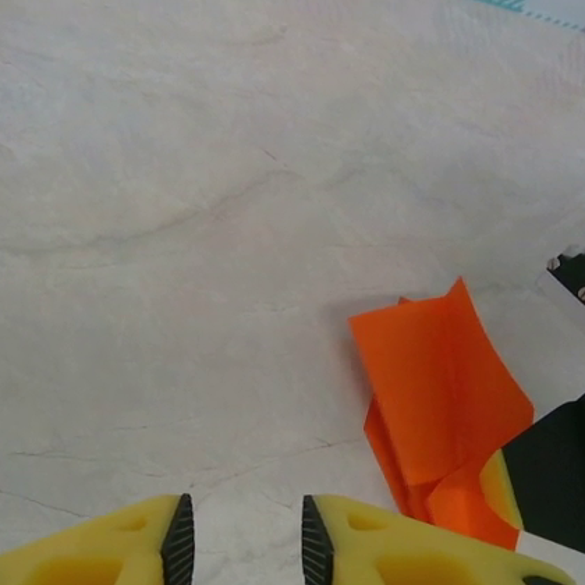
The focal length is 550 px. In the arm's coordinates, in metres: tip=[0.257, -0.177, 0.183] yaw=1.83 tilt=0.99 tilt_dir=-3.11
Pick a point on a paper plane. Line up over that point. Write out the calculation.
Paper plane: pixel (439, 385)
Spot straight below the gripper: (120, 579)
Error right in the picture ≈ 0.165 m
Error up in the picture ≈ 0.098 m
Picture right, in the arm's axes = (cos(yaw), sin(yaw)) = (cos(1.83), sin(1.83)) = (-0.256, 0.967)
Picture up, in the arm's axes = (-sin(yaw), cos(yaw)) = (-0.967, -0.256)
Move = error right · picture right + error up · picture up = 0.165 · (-0.256, 0.967) + 0.098 · (-0.967, -0.256) = (-0.137, 0.134) m
Target = tip + move = (0.257, -0.177) + (-0.137, 0.134) = (0.120, -0.043) m
Length of the move = √((-0.137)² + 0.134²) = 0.192 m
Lined up to begin with (within 0.02 m)? 0.192 ≥ 0.02, so no
